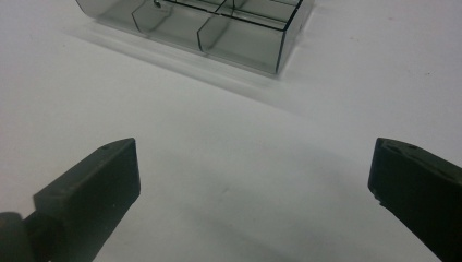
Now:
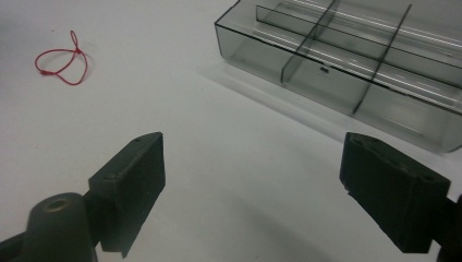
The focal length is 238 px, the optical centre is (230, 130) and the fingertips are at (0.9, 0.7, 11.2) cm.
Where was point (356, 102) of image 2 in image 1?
[210, 41]
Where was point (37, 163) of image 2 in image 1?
out of view
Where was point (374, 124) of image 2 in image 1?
[225, 61]
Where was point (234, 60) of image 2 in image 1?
[103, 18]
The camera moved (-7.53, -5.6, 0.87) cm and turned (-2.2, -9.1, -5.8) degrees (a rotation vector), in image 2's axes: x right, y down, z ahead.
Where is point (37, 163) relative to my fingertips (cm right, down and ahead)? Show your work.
In image 1: out of view, so can't triangulate
Depth by eye ≈ 18.4 cm
Right of the camera ≈ -15.1 cm
Down from the camera ≈ 2.5 cm
Offset = (right, down, depth) - fingertips = (-15.1, 2.5, 18.4) - (0.9, 0.7, 11.2) = (-16.0, 1.8, 7.2) cm
Between the fingers? no
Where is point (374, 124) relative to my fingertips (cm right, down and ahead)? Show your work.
In image 1: (225, 61)
Lens distortion: small
With the camera's turn undone = (225, 61) rotated by (2.2, 9.1, 5.8) degrees = (271, 52)
Shift in x = 271 - 374 = -103 px
Pixels from centre = 271 - 230 = 41 px
Depth = (focal length × move right - pixels from centre × move ahead) / shift = (238 × (-7.53) - 41 × 0.87) / (-103) = (-1792.14 - 35.67) / (-103) = -1827.81 / (-103) = 17.7 cm
Right of the camera = (x - centre x) × depth / focal length = (374 - 230) × 17.7 / 238 = 10.7 cm
Down from the camera = (y - centre y) × depth / focal length = (124 - 130) × 17.7 / 238 = -0.4 cm
Offset = (right, down, depth) - fingertips = (10.7, -0.4, 17.7) - (0.9, 0.7, 11.2) = (9.8, -1.1, 6.5) cm
Between the fingers? no
